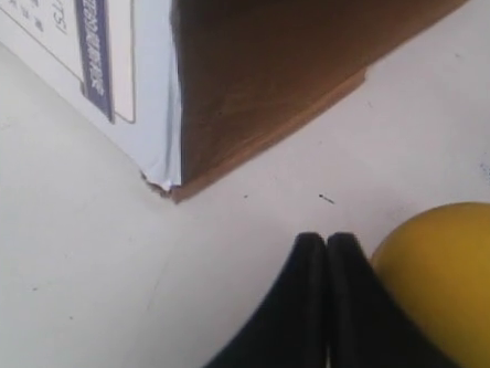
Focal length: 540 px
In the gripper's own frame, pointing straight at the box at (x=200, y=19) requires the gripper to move up.
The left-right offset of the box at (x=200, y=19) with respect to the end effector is 4.8 centimetres to the left.
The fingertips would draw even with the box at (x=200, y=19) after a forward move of 11.8 centimetres.
